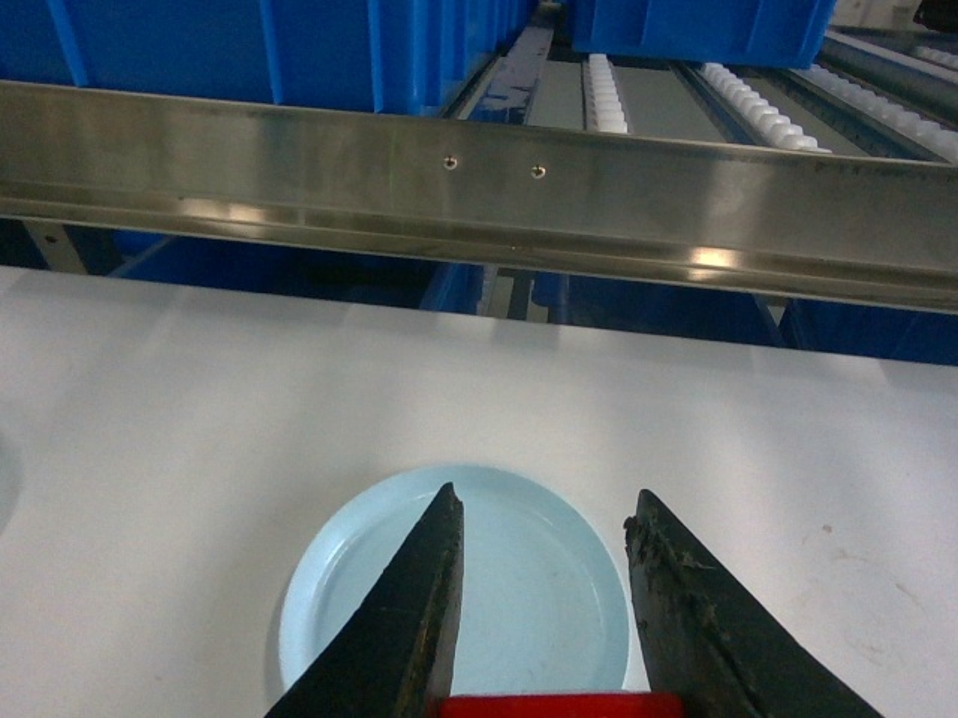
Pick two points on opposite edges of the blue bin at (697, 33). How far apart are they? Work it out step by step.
Actual size ≈ 32.2 cm
Opposite edges: (574, 33), (822, 33)
Size in the image = 822 − 574 = 248 px
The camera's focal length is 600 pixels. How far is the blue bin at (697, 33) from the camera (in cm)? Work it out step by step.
Distance = focal length × actual size / size in the image = 600 × 32.2 / 248 = 77.9 cm
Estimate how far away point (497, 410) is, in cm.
43.8
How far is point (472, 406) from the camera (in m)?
0.44
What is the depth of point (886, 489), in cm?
40.6
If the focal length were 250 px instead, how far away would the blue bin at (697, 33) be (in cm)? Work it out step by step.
Distance = focal length × actual size / size in the image = 250 × 32.2 / 248 = 32.5 cm
